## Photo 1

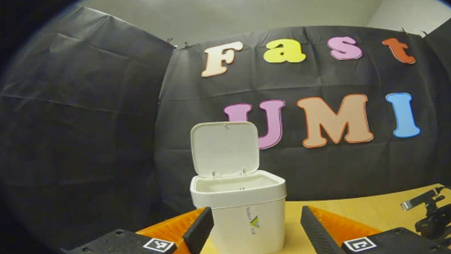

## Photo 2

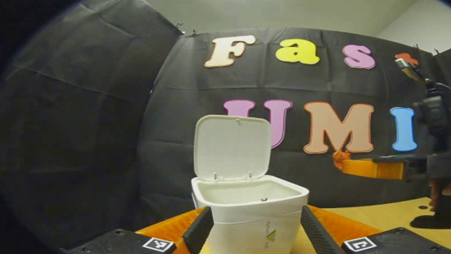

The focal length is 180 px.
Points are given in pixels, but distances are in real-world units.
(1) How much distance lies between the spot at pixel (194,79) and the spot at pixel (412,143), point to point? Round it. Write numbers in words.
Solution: one hundred twenty-two centimetres
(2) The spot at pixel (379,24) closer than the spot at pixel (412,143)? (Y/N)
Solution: N
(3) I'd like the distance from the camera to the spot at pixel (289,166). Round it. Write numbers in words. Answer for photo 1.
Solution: seventy-nine centimetres
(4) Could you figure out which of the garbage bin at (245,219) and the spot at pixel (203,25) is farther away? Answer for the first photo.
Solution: the spot at pixel (203,25)
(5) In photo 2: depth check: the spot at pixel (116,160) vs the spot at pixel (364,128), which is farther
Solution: the spot at pixel (116,160)
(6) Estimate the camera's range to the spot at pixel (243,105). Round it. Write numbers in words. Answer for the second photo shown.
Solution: eighty-three centimetres
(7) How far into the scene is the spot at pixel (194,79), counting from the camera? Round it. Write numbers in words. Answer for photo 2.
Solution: ninety-four centimetres
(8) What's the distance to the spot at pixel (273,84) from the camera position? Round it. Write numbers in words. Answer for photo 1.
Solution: eighty-three centimetres
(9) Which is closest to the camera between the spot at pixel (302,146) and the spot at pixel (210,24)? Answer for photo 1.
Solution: the spot at pixel (302,146)
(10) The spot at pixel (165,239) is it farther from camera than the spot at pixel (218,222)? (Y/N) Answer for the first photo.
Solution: N
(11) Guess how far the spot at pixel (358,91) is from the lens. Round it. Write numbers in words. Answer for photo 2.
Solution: sixty-four centimetres
